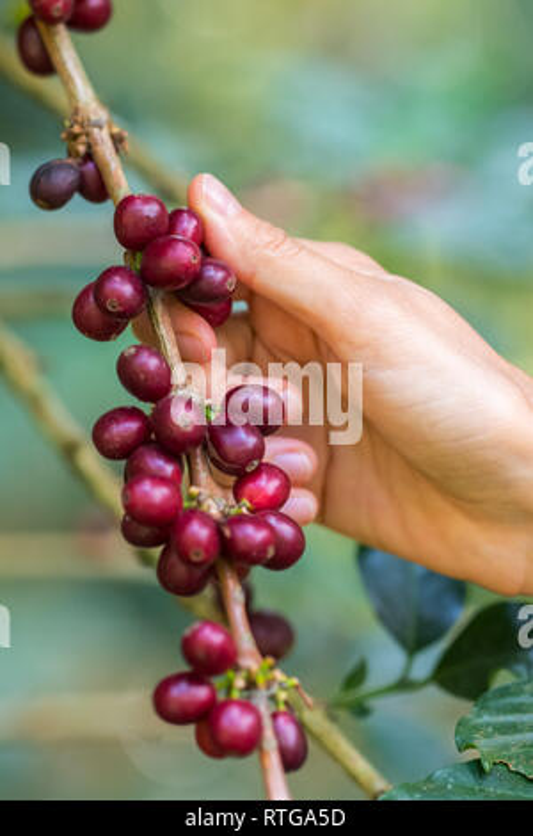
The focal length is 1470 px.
Query: Distance, the cluster of coffee cherries @ 226,712 to the coffee cherry @ 183,698 in centimetres? Just the number.
Result: 1.4
Query: Distance from point 217,429 to the red coffee cherry @ 290,740 in centimetres? Just the number.
Result: 8.2
Query: Which one is closer to the lens, point 381,308 or the coffee cherry @ 183,698, in this image?
Result: coffee cherry @ 183,698
Query: How far into the scene is the red coffee cherry @ 290,740, counting from the camera in centimetres? Just the number.
Result: 34.3
Query: Depth reading at the cluster of coffee cherries @ 226,712 in centimetres? Just the number.
Result: 33.4
